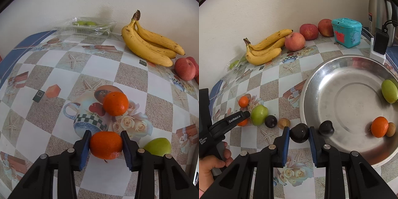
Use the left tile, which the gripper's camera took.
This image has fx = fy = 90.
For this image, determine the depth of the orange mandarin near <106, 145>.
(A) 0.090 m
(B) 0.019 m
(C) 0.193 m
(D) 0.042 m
(A) 0.090 m
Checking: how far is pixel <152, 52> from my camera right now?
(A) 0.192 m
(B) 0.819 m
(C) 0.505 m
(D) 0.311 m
(A) 0.192 m
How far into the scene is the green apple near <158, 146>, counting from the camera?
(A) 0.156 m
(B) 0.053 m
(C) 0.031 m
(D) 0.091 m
(D) 0.091 m
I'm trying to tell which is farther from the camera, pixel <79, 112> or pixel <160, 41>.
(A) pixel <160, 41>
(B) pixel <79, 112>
(A) pixel <160, 41>
